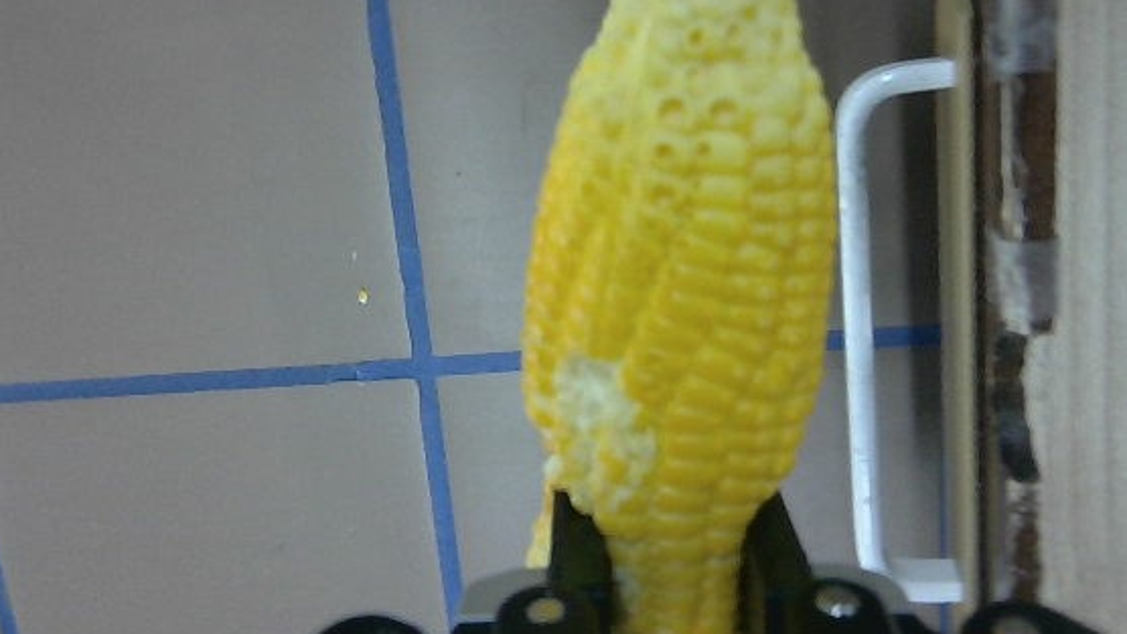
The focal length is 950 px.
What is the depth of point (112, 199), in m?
0.423
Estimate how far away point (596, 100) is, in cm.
11.8
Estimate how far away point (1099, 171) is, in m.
0.312
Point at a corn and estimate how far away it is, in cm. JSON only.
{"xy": [686, 227], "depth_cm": 11.5}
